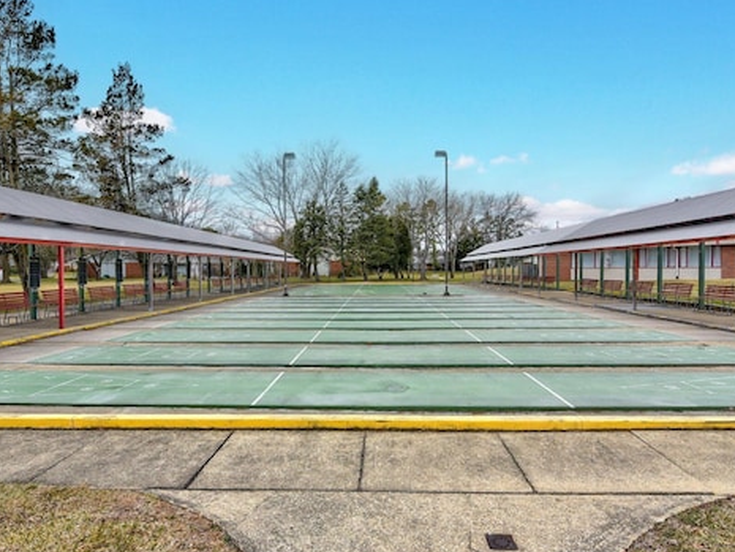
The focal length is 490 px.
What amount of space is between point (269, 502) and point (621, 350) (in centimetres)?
974

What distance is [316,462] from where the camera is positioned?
495 centimetres

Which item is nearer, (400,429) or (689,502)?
(689,502)

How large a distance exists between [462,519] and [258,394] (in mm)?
4325

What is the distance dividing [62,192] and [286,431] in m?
30.6

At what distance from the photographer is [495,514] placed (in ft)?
12.7

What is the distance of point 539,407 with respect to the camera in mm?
6687

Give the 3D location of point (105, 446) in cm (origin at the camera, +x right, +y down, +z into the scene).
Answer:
(-289, 189, 541)

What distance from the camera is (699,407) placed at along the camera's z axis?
21.9 feet

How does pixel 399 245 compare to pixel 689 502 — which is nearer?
pixel 689 502

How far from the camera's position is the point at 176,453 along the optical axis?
522cm

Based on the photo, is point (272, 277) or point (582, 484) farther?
point (272, 277)

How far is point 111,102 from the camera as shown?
41602mm

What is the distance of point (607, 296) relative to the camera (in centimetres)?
2884

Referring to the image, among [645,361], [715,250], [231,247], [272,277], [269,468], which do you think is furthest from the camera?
[272,277]

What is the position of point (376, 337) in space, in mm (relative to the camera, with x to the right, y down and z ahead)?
(251, 1660, 13205)

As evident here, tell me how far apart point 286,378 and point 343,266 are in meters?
50.2

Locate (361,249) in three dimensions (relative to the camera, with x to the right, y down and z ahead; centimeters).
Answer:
(-74, -307, 5664)

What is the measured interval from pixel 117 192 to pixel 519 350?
37510 millimetres

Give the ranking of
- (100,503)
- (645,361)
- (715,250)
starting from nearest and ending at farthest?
(100,503)
(645,361)
(715,250)

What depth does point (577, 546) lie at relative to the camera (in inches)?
136

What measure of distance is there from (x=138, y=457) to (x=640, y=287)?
27.2 meters

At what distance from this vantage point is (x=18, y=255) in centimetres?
2758
